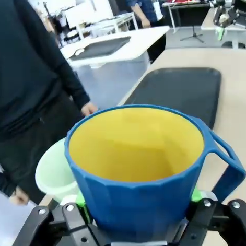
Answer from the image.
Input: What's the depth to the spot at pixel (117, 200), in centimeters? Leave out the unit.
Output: 7.4
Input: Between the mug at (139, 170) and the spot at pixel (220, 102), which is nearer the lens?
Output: mug at (139, 170)
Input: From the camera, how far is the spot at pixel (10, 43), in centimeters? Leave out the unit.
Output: 41.6
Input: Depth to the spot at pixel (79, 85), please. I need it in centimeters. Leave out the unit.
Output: 65.5
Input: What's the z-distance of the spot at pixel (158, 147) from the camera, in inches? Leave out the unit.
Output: 5.2
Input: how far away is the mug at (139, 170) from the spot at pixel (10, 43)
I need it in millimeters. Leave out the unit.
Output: 488
